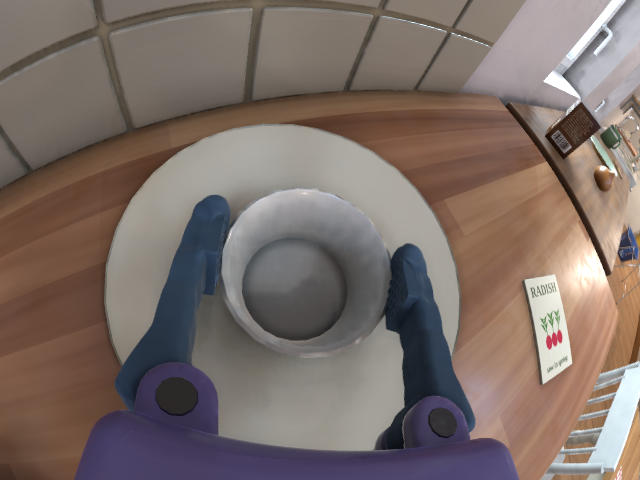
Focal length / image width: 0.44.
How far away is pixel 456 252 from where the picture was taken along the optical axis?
221 millimetres

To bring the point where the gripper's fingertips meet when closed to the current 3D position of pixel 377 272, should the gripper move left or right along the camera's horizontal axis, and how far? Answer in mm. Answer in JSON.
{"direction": "right", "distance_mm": 34}

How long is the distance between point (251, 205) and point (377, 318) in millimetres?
79

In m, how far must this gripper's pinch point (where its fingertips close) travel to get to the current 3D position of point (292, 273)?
0.037

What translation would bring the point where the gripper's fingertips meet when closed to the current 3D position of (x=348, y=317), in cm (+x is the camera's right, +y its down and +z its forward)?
(2.0, 4.0, 1.5)

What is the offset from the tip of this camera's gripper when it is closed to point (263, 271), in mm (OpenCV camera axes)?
(-29, 16, 27)

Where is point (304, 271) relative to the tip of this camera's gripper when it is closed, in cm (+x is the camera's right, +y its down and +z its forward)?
(-0.5, 1.6, 3.3)

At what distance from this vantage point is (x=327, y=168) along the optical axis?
208mm

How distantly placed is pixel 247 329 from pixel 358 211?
8.0 cm

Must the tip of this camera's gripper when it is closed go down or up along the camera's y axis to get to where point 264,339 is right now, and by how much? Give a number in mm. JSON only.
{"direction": "down", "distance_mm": 37}

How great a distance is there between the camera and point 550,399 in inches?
7.29

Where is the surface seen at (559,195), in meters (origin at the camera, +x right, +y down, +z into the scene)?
(0.388, -0.072, 0.334)

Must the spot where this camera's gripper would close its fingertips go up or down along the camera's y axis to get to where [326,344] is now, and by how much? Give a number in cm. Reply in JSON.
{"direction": "down", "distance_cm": 4.4}

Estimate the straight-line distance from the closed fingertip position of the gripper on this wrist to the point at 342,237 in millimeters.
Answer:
32

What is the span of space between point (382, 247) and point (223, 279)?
7.8cm

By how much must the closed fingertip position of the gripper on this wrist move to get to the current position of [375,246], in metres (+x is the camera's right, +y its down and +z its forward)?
(0.033, 0.000, 0.008)

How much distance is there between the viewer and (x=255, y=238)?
0.502 ft

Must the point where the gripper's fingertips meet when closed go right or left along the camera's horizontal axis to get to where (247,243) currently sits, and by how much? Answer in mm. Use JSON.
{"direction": "left", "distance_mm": 35}

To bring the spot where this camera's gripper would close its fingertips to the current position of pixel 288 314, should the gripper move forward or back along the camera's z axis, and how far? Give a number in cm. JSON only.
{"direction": "forward", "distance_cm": 2.0}

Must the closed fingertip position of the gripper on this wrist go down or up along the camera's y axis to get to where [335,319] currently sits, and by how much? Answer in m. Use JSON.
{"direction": "down", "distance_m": 0.044}
